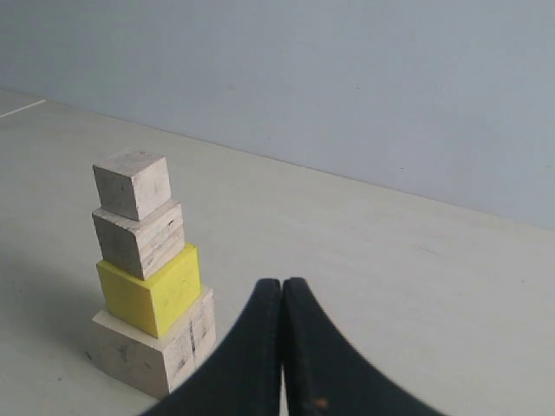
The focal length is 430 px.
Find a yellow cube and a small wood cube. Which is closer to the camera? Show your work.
Yellow cube: at (151, 303), depth ~ 34.8 cm
Small wood cube: at (132, 178), depth ~ 30.9 cm
Depths: 30.9 < 34.8
Answer: small wood cube
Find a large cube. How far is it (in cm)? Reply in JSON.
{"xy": [154, 366], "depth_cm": 37.8}
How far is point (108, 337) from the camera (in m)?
0.386
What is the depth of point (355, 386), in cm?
6.8
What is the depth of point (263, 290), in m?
0.107
